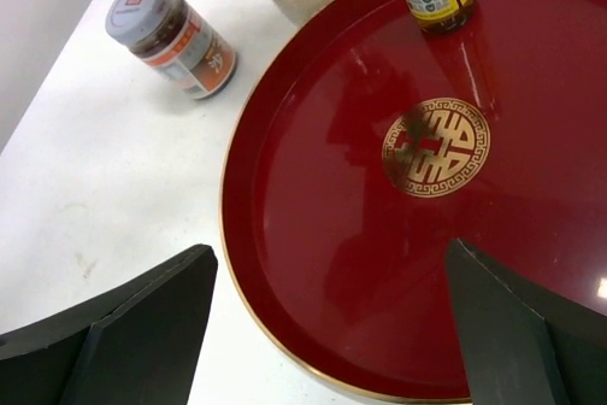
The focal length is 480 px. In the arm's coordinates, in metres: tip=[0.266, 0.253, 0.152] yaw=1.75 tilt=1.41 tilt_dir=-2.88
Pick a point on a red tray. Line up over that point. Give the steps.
Red tray: at (572, 156)
Going straight down, the gripper lands at: (448, 333)
Offset right in the picture: about 0.080 m
Offset up in the picture: about 0.085 m
Picture right, in the arm's axes = (cos(yaw), sin(yaw)) = (cos(1.75), sin(1.75)) = (-0.178, 0.984)
Picture up, in the arm's axes = (-sin(yaw), cos(yaw)) = (-0.984, -0.178)
Move = offset right * picture right + offset up * picture up = 0.080 * (-0.178, 0.984) + 0.085 * (-0.984, -0.178) = (-0.098, 0.064) m
New position = tip + move = (0.266, 0.253) + (-0.098, 0.064) = (0.168, 0.317) m
Length of the move = sqrt((-0.098)^2 + 0.064^2) = 0.117 m
Lined up already (within 0.02 m)? 0.117 >= 0.02, so no
